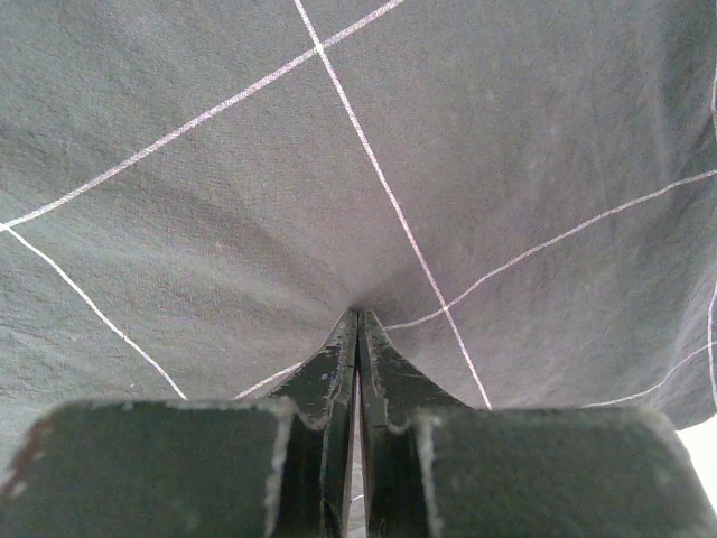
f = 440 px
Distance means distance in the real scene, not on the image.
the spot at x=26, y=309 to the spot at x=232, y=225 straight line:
3 in
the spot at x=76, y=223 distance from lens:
5 in
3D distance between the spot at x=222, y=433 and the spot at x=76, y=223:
4 in
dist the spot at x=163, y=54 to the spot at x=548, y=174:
4 in
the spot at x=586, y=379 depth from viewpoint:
7 in
